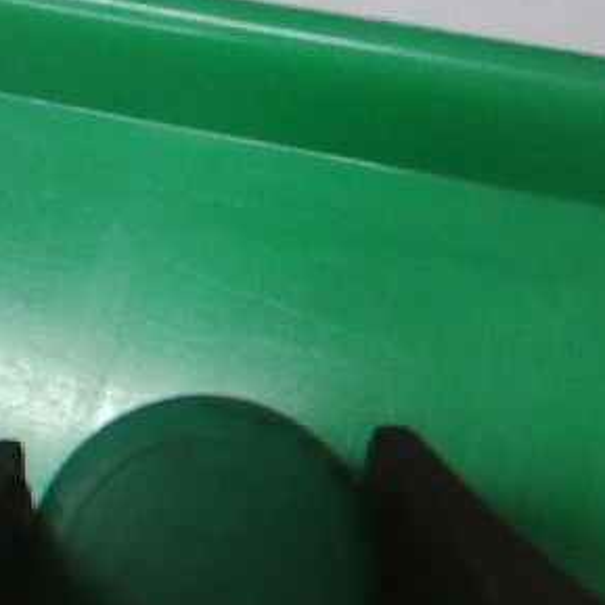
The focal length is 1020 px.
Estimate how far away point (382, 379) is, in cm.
20.6
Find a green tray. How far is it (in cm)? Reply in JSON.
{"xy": [576, 266], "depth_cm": 20.7}
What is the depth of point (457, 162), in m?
0.209
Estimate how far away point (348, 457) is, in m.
0.202
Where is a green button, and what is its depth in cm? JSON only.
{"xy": [204, 566], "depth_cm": 10.4}
